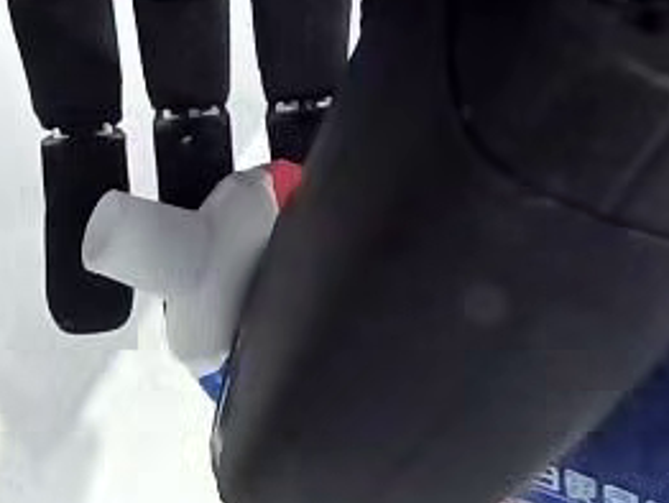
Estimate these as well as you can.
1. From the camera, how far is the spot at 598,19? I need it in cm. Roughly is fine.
5 cm
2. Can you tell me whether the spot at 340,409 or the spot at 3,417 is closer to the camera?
the spot at 340,409
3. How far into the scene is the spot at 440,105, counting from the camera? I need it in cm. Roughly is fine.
5 cm
